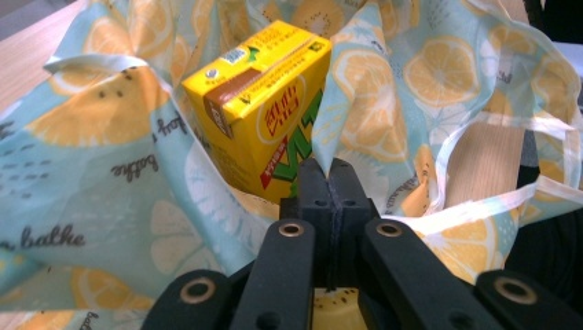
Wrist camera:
Input: What's the z-distance of the point at (178,127) from the camera? No need to be exact.
Output: 0.10m, roughly.
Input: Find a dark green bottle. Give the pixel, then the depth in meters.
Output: This image doesn't seem to have a dark green bottle in it.
Input: How much is the distance from the point at (202,83) to the point at (487,255)? No need to be exact.
Output: I'd say 0.13m.
Input: At which pixel can you see a yellow drink carton, and how far away, in meters?
Output: (266,103), 0.12m
